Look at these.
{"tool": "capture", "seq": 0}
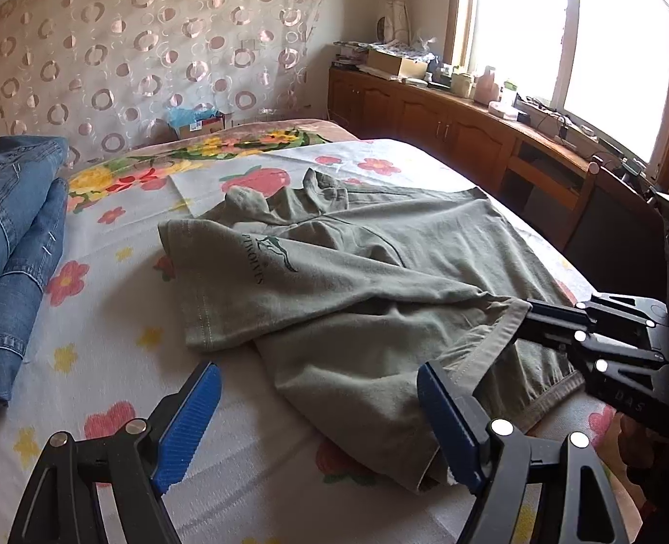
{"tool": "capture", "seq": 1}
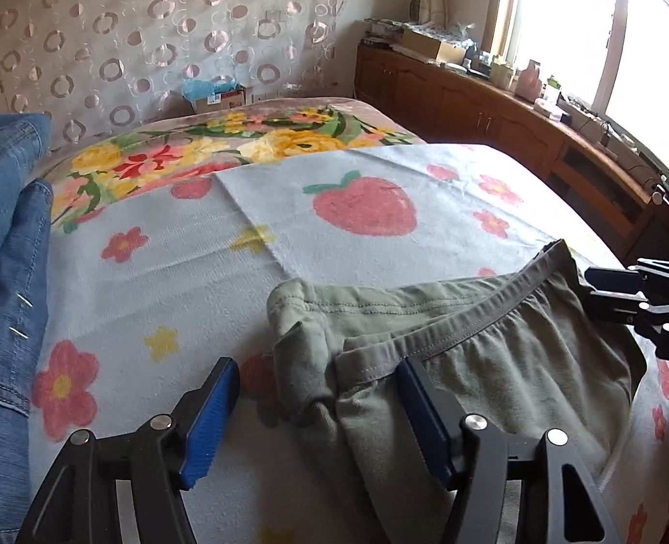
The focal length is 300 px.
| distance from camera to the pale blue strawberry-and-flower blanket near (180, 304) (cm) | 14 |
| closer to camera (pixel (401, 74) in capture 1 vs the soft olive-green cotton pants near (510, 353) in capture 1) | soft olive-green cotton pants near (510, 353) in capture 1 |
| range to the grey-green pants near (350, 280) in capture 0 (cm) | 18 |
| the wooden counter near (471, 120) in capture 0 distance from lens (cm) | 120 |
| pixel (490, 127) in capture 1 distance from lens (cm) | 117 |
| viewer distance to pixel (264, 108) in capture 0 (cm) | 179 |
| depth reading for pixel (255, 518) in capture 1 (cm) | 8 |
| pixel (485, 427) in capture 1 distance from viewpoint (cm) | 7 |
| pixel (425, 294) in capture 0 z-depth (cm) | 18 |
